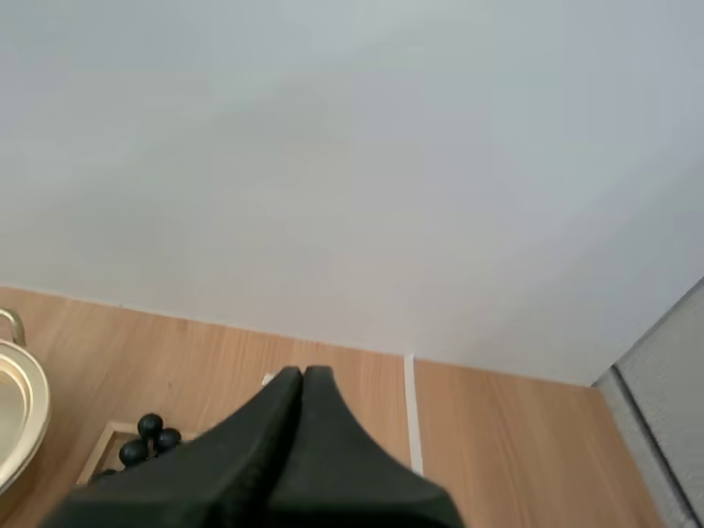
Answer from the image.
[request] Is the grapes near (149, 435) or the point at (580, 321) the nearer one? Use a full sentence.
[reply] Comparing how far the grapes near (149, 435) and the point at (580, 321) are from the camera, the nearer is the grapes near (149, 435).
